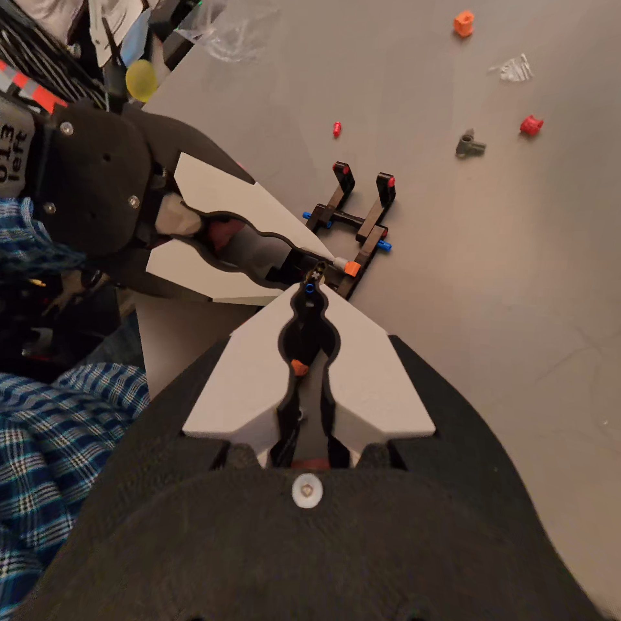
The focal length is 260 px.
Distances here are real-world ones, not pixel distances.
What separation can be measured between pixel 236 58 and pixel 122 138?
0.281 metres

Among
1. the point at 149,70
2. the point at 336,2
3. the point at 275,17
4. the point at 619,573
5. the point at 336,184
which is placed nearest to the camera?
the point at 619,573

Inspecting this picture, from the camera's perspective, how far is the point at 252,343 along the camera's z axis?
0.091 metres

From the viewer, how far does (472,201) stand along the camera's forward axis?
155 mm

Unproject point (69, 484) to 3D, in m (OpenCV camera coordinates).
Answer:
(-0.167, 0.121, 0.181)

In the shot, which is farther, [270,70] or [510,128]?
[270,70]

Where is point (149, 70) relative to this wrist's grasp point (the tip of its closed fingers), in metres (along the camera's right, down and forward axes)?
(-0.256, -0.367, 0.263)

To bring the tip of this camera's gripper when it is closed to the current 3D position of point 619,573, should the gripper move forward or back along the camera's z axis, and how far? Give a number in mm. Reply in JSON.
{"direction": "back", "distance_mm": 54}

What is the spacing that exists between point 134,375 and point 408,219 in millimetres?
297

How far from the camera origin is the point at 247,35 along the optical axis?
31.8 cm

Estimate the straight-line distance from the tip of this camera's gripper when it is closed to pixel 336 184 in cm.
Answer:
10.0

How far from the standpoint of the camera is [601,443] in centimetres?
10.8

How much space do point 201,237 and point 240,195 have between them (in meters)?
0.059

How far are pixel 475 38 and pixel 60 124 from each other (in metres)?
0.260

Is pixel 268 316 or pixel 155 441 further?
pixel 268 316

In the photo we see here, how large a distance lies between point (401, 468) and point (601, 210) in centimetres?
16.2

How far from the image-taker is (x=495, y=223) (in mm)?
147

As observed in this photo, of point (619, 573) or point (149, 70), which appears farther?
point (149, 70)

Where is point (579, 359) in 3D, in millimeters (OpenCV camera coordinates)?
(121, 22, 117)

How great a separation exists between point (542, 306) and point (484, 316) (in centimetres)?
2.4

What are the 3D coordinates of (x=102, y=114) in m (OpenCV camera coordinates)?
(-0.103, -0.097, 0.129)

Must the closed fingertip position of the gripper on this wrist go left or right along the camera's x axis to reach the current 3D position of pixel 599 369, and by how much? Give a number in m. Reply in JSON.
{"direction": "right", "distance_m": 0.126}

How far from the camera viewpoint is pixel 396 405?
0.070m

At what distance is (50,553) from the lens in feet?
0.493

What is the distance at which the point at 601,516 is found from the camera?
4.07 inches

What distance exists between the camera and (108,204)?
139 mm

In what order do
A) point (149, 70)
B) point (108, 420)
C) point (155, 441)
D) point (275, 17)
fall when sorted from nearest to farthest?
point (155, 441)
point (108, 420)
point (275, 17)
point (149, 70)
